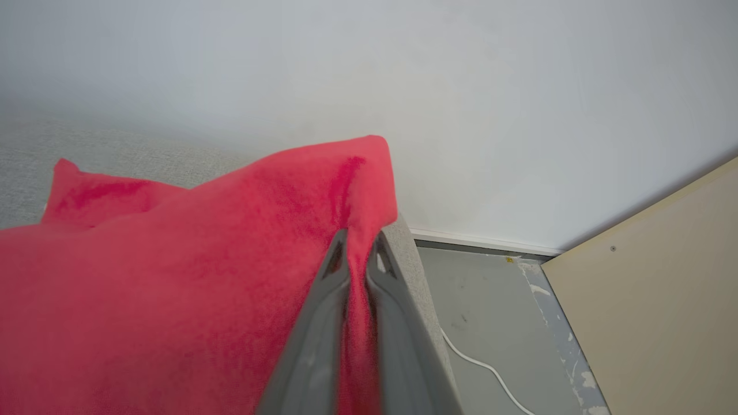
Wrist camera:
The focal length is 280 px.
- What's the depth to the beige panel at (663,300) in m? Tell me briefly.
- Depth: 0.548 m.
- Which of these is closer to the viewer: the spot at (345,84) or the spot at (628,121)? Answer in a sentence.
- The closer one is the spot at (345,84).
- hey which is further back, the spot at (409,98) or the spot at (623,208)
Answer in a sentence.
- The spot at (623,208) is the more distant one.
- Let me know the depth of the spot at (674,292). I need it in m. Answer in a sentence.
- It's roughly 0.534 m from the lens.
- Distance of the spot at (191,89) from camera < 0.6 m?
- Yes
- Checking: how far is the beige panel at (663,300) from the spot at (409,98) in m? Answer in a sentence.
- They're about 0.660 m apart.
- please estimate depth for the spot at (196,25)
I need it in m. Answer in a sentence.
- The spot at (196,25) sits about 0.272 m away.
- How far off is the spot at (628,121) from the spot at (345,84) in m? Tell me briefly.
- About 0.440 m, straight-line.
